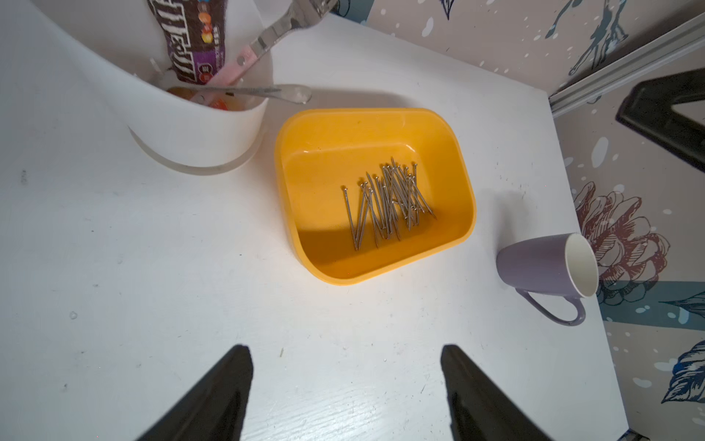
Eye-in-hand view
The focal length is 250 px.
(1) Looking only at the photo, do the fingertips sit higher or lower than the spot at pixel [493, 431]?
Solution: Higher
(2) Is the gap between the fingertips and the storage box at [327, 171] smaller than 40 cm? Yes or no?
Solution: Yes
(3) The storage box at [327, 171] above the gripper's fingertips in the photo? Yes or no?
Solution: Yes
